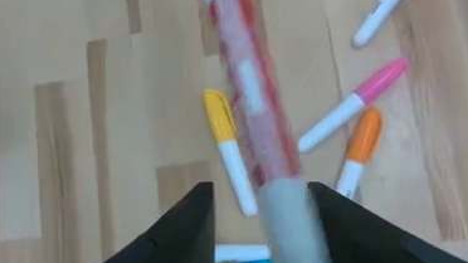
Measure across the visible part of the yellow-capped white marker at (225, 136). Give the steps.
Physical size: about 8.9 cm
Edge pixels: (212, 89), (248, 216)
Apparent size = sqrt((248 - 212)^2 + (216 - 89)^2) = 132 px
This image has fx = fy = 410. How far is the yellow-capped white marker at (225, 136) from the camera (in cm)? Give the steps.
Depth = focal length * physical size / apparent size = 410 * 8.9 / 132 = 27.6 cm
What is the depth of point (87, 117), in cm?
29.8
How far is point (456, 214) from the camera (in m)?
0.256
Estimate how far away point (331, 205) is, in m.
0.088
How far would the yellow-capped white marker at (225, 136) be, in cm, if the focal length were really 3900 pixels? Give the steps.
Depth = focal length * physical size / apparent size = 3900 * 8.9 / 132 = 263.0 cm
